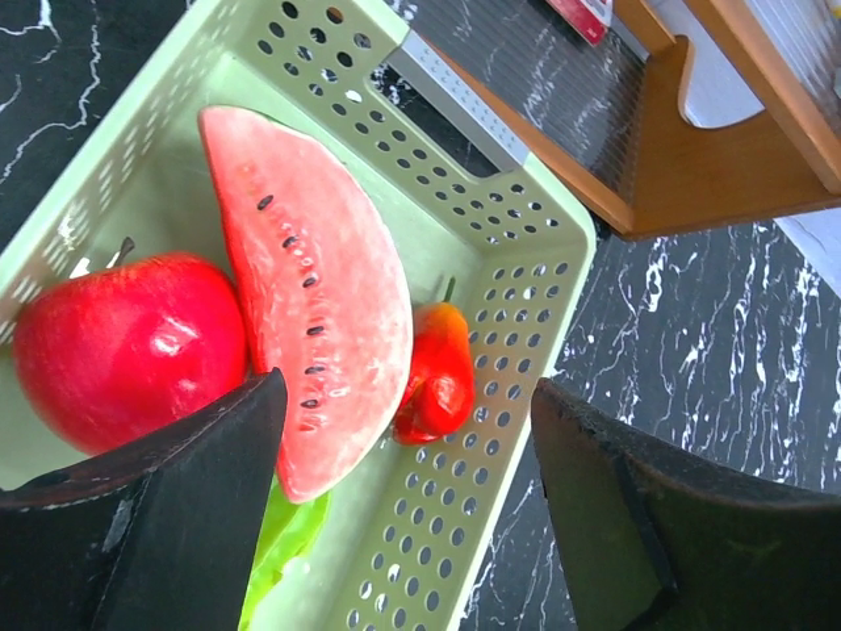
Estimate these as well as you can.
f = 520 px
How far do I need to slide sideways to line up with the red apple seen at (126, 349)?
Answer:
left: 8.7 cm
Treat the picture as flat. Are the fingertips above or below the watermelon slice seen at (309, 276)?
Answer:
below
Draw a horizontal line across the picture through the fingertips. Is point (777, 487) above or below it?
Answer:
below
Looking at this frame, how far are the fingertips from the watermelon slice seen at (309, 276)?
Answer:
~7.4 cm
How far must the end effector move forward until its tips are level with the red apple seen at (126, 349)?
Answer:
~1.4 cm
